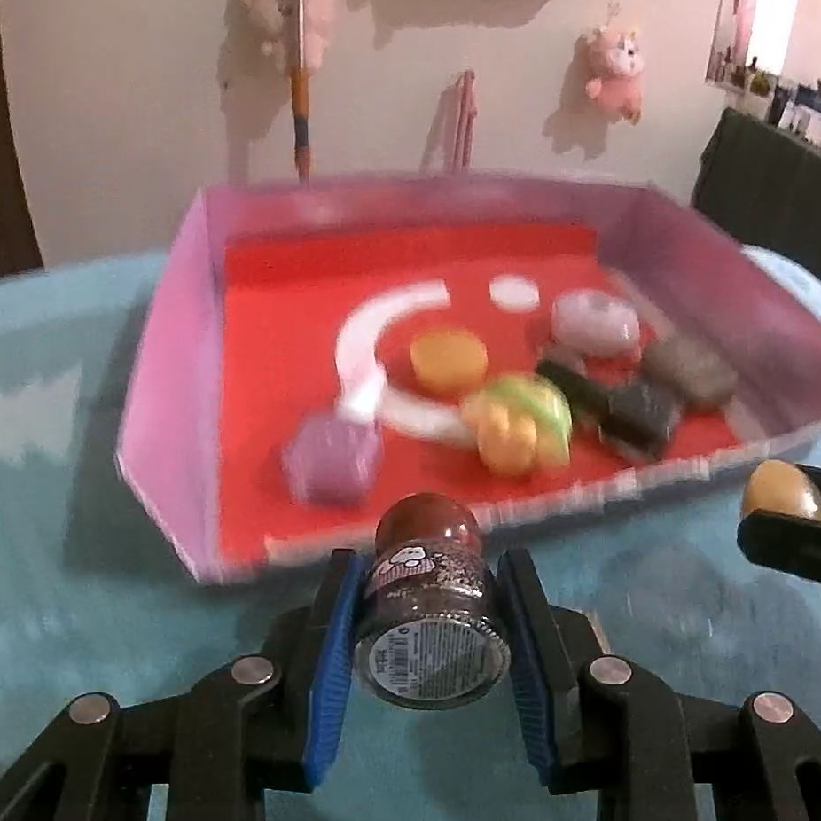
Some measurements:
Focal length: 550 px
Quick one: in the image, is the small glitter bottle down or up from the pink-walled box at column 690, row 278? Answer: Down
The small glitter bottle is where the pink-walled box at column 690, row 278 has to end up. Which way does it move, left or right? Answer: Left
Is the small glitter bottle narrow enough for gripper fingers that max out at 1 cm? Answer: No
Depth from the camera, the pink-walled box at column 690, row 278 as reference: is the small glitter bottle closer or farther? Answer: Closer
